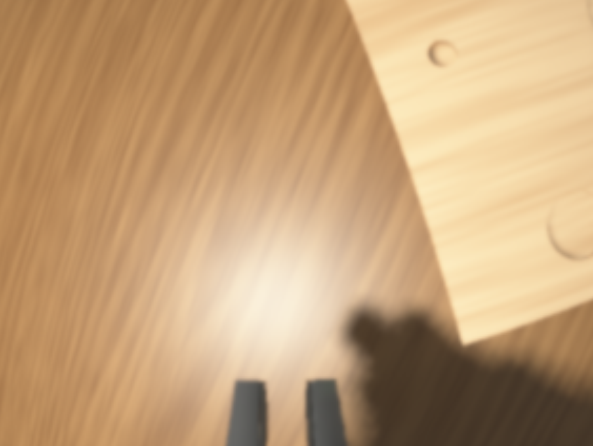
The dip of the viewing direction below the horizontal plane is 75 deg.
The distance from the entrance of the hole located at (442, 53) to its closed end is 0.6 centimeters.
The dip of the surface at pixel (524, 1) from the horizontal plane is 0 deg.
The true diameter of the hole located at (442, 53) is 1.1 centimeters.
